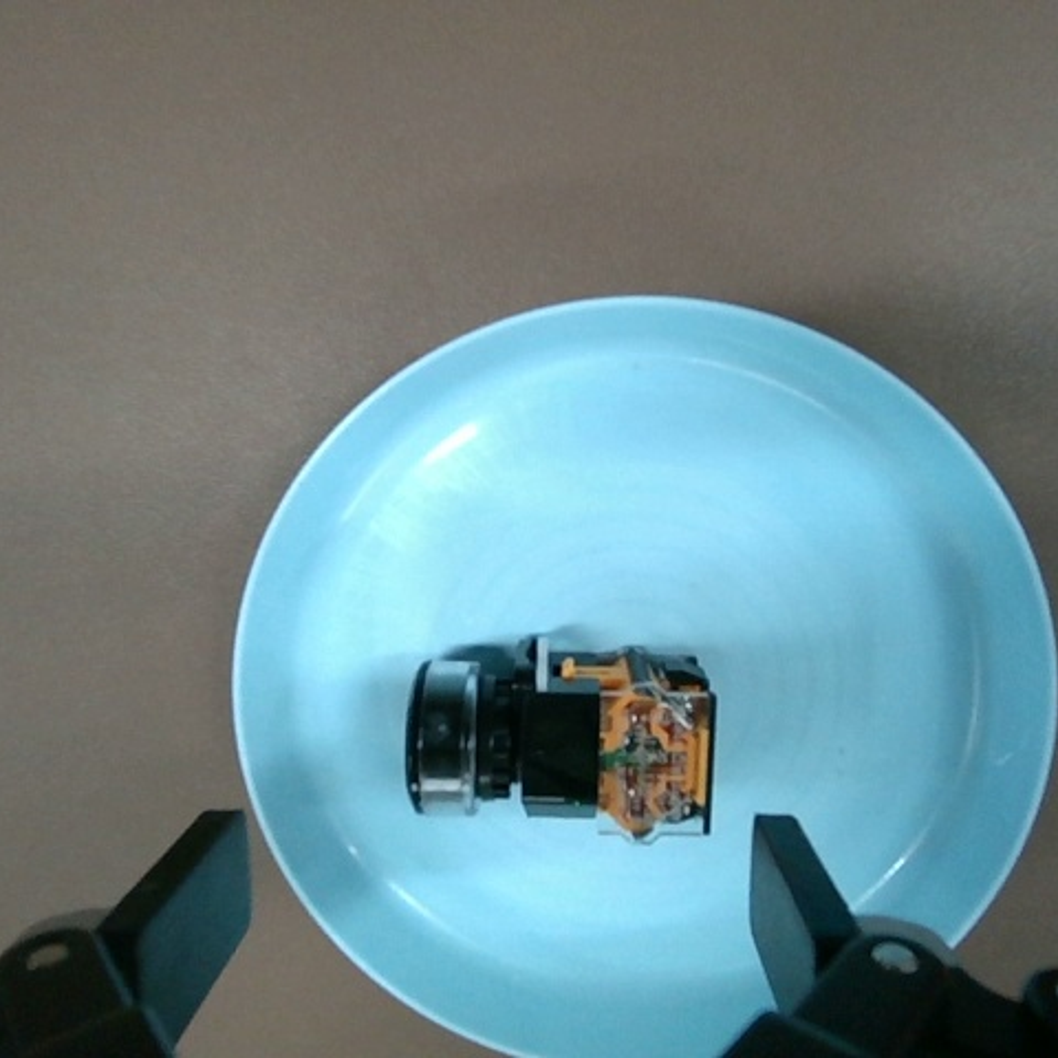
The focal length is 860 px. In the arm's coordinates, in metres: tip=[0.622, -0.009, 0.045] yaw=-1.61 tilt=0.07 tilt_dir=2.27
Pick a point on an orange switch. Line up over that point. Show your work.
Orange switch: at (569, 743)
Where the gripper would land: (511, 810)
Error right in the picture ≈ 0.013 m
Error up in the picture ≈ 0.017 m
Picture right, in the arm's axes = (cos(yaw), sin(yaw)) = (cos(-1.61), sin(-1.61)) = (-0.039, -0.999)
Picture up, in the arm's axes = (-sin(yaw), cos(yaw)) = (0.999, -0.039)
Move = error right * picture right + error up * picture up = 0.013 * (-0.039, -0.999) + 0.017 * (0.999, -0.039) = (0.016, -0.014) m
Target = tip + move = (0.622, -0.009) + (0.016, -0.014) = (0.638, -0.023) m
Length of the move = sqrt(0.016^2 + (-0.014)^2) = 0.021 m
Already lined up (within 0.02 m)? 0.021 >= 0.02, so no
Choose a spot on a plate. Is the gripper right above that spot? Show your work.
Plate: at (724, 488)
Where the gripper would land: (511, 810)
Error right in the picture ≈ 0.048 m
Error up in the picture ≈ 0.068 m
Picture right, in the arm's axes = (cos(yaw), sin(yaw)) = (cos(-1.61), sin(-1.61)) = (-0.039, -0.999)
Picture up, in the arm's axes = (-sin(yaw), cos(yaw)) = (0.999, -0.039)
Move = error right * picture right + error up * picture up = 0.048 * (-0.039, -0.999) + 0.068 * (0.999, -0.039) = (0.066, -0.051) m
Target = tip + move = (0.622, -0.009) + (0.066, -0.051) = (0.688, -0.060) m
Length of the move = sqrt(0.066^2 + (-0.051)^2) = 0.083 m
Lined up (within 0.02 m)? 0.083 >= 0.02, so no
